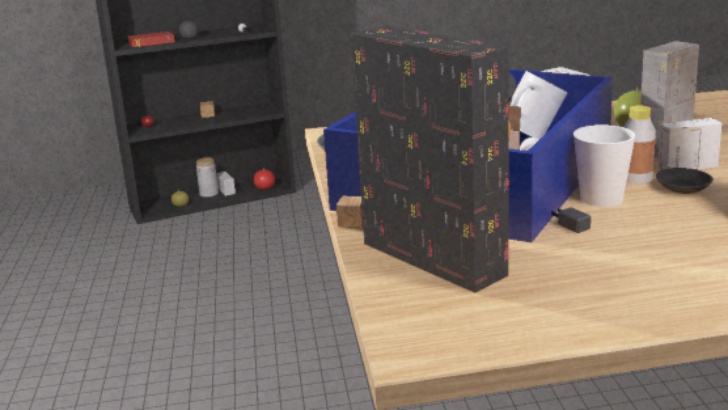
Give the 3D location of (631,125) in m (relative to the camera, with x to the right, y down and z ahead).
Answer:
(0.390, -0.116, 1.246)

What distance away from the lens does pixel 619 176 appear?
3.851ft

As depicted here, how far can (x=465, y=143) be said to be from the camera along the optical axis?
93.0 cm

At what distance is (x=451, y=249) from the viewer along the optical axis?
0.999 meters

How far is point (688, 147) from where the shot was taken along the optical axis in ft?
4.214

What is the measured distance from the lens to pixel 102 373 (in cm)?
237.1

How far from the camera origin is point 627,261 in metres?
1.038

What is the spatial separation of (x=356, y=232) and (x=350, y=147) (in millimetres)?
117

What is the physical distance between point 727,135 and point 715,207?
330 mm

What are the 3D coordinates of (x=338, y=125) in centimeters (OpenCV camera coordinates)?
(-3.5, -11.1, 121.2)

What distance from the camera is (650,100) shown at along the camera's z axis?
1.341 m

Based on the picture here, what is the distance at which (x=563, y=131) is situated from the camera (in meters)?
1.165
